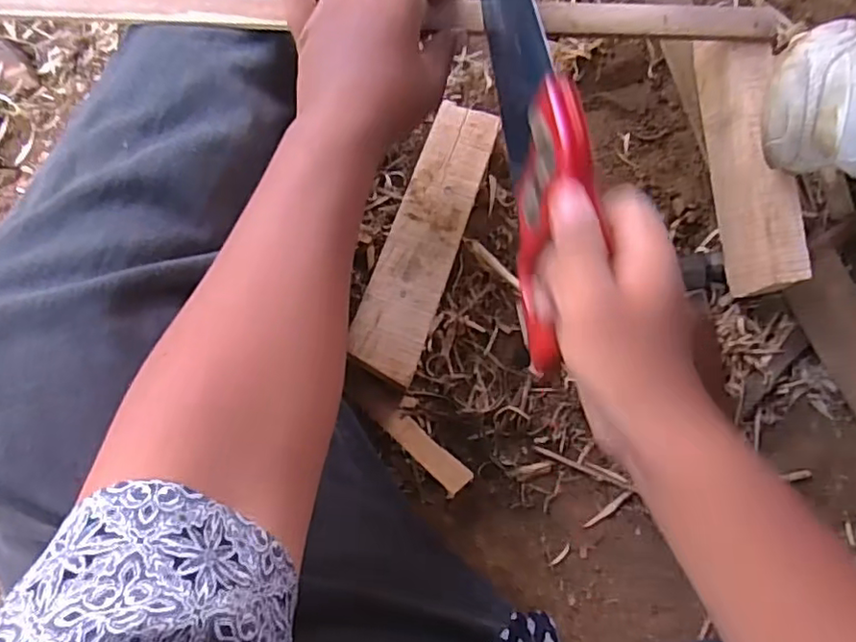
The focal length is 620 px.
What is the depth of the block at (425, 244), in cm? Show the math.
Edge pixels: (471, 108), (377, 376)
Real span ≈ 22.1 cm
Apparent span = √((471 − 377)² + (376 − 108)²) = 284 px
Distance = focal length × real span ÷ apparent span = 620 × 22.1 ÷ 284 = 48.2 cm
